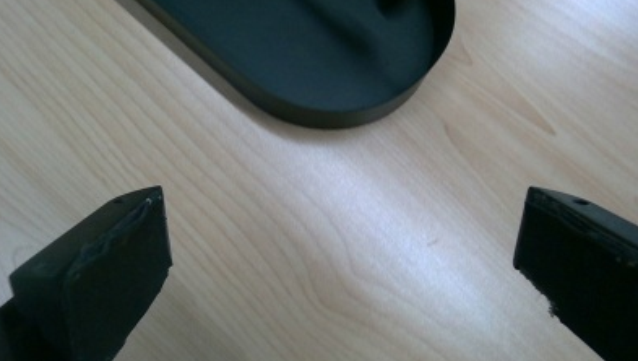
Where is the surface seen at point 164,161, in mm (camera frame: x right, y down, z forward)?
(-93, -11, 210)

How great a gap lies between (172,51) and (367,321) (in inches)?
8.14

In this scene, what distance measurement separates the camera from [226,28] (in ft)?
0.768

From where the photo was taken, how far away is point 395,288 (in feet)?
0.676

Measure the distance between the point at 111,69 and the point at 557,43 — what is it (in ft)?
1.010

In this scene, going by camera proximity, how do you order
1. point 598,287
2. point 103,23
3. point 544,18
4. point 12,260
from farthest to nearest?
point 544,18
point 103,23
point 12,260
point 598,287

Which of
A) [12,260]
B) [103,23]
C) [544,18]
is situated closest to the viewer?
[12,260]

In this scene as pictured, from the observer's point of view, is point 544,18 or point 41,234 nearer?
point 41,234

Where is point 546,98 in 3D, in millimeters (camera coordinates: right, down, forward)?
(156, -56, 244)

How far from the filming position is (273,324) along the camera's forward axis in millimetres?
196

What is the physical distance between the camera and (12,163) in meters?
0.202

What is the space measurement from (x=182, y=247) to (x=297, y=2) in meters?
0.179

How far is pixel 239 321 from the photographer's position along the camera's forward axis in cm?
19.4

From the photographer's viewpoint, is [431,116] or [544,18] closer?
[431,116]

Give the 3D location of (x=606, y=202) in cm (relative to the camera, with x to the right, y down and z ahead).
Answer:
(18.5, 1.4, 23.1)

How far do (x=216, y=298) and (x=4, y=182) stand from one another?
142 mm

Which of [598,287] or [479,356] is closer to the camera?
[598,287]

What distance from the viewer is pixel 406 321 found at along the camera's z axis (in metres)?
0.202

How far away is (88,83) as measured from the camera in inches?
8.55

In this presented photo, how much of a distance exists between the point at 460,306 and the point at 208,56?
0.700 feet

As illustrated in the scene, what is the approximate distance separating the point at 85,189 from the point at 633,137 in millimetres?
355

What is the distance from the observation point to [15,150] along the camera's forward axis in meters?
0.204

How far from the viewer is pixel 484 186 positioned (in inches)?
8.87
